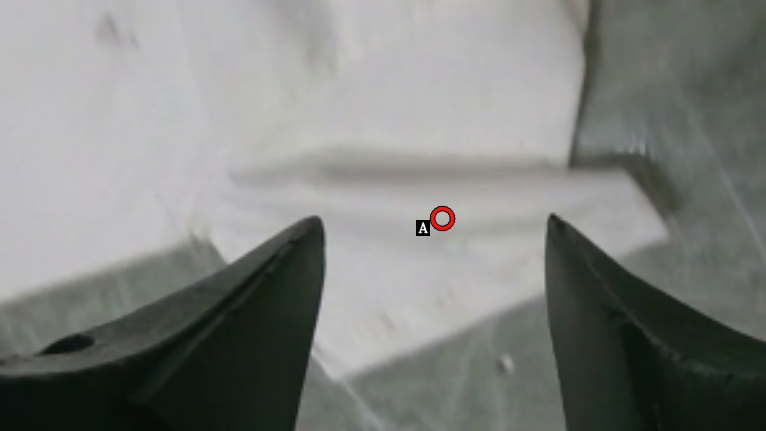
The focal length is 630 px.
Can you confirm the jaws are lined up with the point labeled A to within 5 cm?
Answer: No
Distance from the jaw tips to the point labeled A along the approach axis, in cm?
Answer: 6.5 cm
